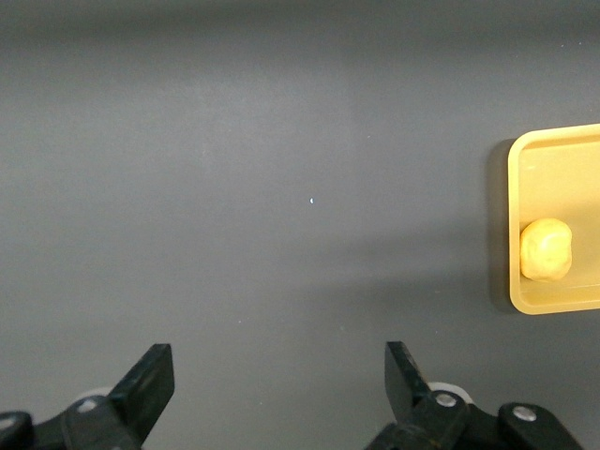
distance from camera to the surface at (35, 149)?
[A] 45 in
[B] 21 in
B
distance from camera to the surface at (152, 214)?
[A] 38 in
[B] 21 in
B
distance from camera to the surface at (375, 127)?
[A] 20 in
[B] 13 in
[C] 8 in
A
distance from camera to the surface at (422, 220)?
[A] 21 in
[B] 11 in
A
